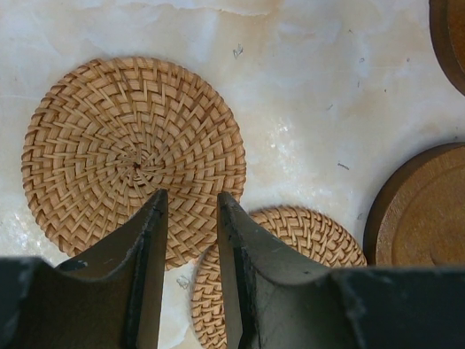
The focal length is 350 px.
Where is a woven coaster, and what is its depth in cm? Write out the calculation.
Location: (127, 128)
Edge pixels: (24, 146), (245, 174)
Span in pixels = √((245 − 24)² + (174 − 146)²) = 223 px
Physical span ≈ 10.6 cm
Depth = focal length × physical span / span in pixels = 350 × 10.6 / 223 = 16.6 cm
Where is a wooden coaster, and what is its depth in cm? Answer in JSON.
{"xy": [417, 226], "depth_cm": 18.5}
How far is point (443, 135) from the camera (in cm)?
18.9
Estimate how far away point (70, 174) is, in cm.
16.4
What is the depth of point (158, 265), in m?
0.109
